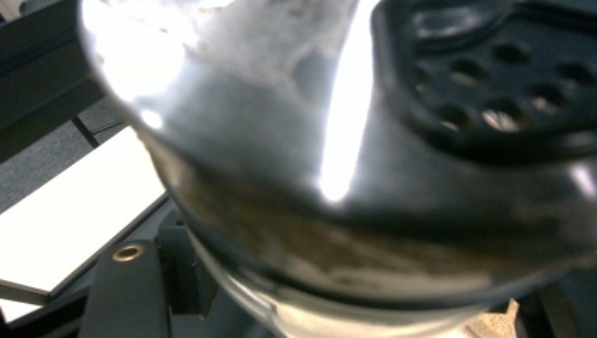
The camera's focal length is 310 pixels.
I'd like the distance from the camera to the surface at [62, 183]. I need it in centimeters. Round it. 37
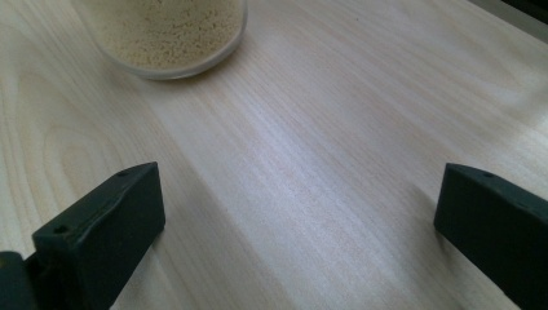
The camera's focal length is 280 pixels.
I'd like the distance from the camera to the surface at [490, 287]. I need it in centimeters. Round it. 9
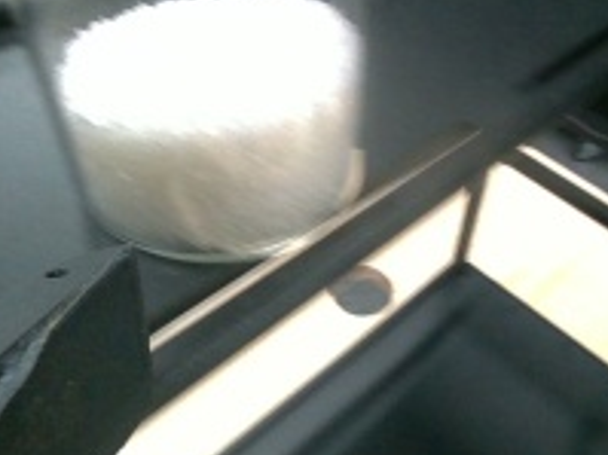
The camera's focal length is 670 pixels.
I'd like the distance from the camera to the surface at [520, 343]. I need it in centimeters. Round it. 46
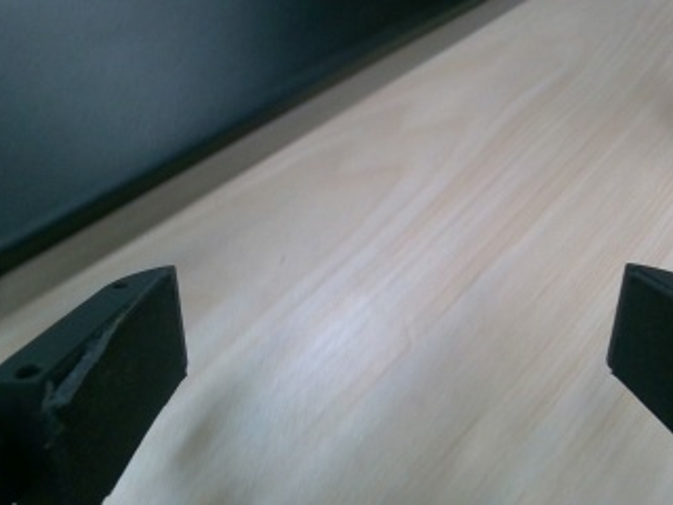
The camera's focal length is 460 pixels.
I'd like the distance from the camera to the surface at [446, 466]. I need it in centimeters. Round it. 12
